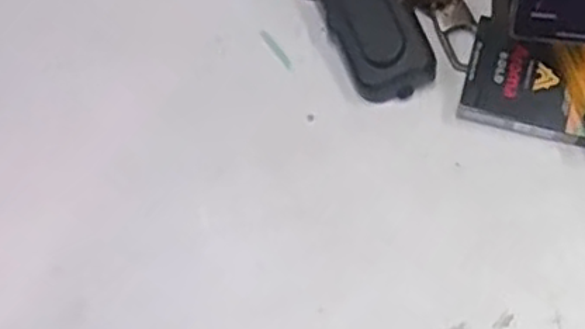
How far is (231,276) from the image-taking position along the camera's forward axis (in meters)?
0.473

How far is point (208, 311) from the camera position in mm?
464

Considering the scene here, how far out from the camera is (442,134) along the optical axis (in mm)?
494

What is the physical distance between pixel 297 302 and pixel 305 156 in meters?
0.090

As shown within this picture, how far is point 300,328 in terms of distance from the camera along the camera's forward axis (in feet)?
1.465

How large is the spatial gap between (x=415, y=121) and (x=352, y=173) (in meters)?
0.050

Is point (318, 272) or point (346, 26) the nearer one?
point (318, 272)

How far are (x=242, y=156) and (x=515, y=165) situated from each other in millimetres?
161

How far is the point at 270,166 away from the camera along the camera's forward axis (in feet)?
1.628

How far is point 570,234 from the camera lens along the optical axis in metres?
0.463

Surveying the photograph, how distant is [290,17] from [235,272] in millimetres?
164

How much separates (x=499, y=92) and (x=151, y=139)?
0.211 metres

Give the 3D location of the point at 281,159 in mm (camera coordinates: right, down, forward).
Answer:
(-6, -3, 497)

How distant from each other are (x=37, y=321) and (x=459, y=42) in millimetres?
294

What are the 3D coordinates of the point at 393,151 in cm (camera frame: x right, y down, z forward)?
(5.9, -0.8, 49.1)

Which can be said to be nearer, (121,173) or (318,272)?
(318,272)

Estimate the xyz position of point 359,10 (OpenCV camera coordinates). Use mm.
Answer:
(40, -92, 504)

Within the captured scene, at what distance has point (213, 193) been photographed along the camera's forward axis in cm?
49.5

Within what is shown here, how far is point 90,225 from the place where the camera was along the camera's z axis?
0.503 meters

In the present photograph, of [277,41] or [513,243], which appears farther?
[277,41]

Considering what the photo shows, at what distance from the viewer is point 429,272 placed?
0.459 meters
